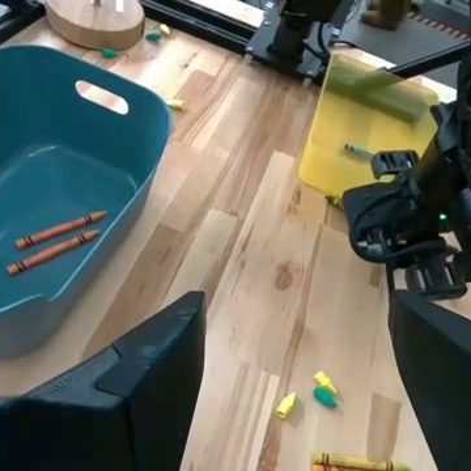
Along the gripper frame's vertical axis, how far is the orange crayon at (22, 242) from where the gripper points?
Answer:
Down by 8.9 centimetres.
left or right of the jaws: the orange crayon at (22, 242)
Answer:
Left.
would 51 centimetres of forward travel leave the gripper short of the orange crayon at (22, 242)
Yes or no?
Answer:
No.
